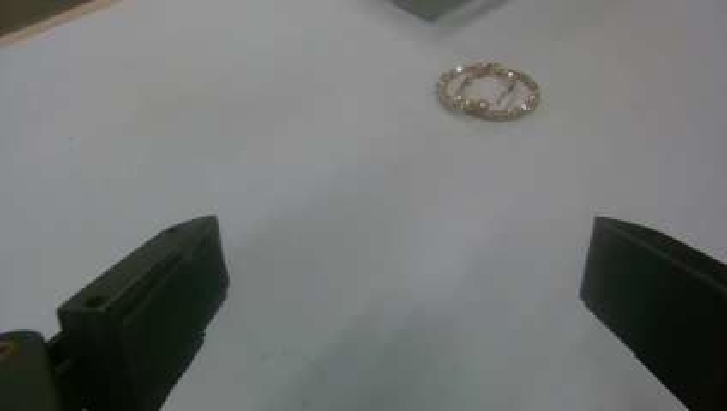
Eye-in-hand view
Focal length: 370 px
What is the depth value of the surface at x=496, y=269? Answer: About 147 mm
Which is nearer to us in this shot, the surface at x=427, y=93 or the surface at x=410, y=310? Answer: The surface at x=410, y=310
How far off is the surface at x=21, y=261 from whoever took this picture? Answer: About 181 mm
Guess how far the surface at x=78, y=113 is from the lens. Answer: About 248 mm
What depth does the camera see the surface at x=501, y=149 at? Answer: About 182 mm
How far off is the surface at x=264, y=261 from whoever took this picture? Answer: About 163 mm
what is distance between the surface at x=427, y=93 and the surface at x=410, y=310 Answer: About 128 mm
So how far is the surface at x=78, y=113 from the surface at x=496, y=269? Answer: About 278 mm
